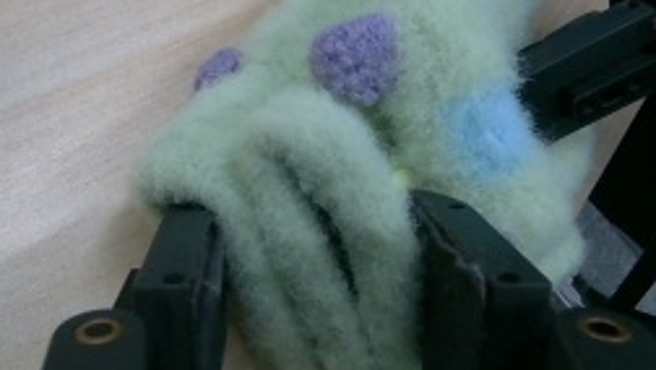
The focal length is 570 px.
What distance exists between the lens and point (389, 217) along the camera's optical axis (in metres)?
0.09

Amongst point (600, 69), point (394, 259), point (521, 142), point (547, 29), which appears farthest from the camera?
point (547, 29)

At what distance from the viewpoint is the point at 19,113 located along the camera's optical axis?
4.11 inches

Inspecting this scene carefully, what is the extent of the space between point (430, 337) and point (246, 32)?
9.5 centimetres

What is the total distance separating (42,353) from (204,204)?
3.8 centimetres

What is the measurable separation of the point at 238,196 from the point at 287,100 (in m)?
0.02

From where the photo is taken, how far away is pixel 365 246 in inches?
3.43

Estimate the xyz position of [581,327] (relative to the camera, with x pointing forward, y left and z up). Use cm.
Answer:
(6.8, -2.9, -1.7)

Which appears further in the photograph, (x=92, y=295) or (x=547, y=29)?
(x=547, y=29)

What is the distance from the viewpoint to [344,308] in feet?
0.29

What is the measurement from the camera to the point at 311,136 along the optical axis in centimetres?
8.8

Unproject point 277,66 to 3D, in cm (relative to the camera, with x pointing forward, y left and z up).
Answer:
(12.4, 1.1, 2.6)

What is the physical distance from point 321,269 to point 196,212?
0.02m

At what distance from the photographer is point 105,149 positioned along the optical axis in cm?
11.2

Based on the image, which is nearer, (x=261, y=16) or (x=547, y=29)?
(x=261, y=16)

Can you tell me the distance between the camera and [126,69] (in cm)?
12.2

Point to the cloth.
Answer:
[370, 128]

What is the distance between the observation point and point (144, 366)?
2.31 inches
